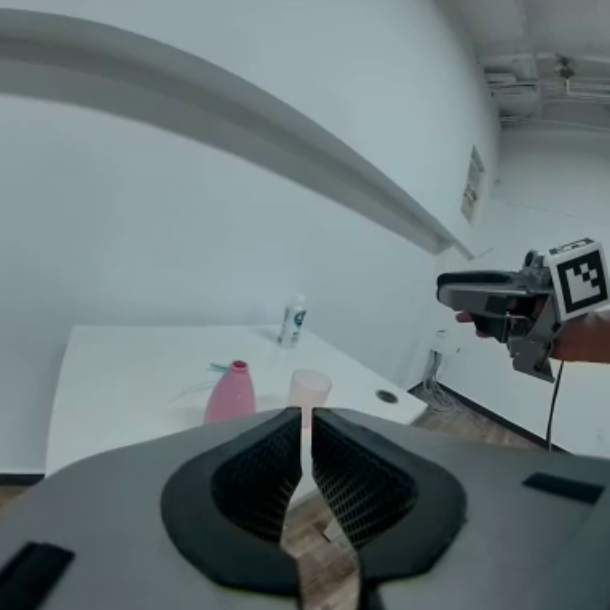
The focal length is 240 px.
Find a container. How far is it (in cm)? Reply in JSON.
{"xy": [232, 392], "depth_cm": 31.8}
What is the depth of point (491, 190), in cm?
206.6
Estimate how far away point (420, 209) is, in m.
1.291
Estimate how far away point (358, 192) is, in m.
1.065
